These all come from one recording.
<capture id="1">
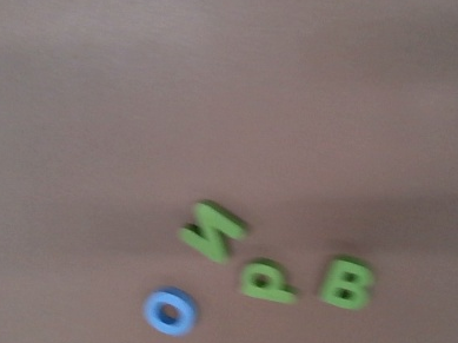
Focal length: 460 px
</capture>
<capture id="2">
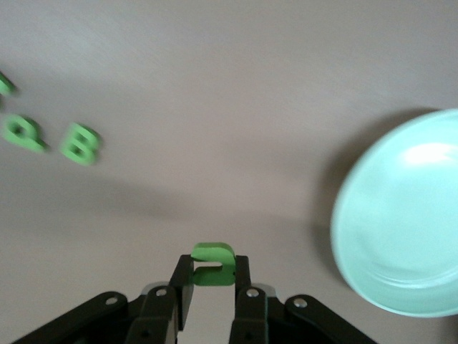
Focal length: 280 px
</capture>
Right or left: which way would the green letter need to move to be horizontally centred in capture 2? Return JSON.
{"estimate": "right"}
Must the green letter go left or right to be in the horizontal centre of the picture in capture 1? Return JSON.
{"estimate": "left"}
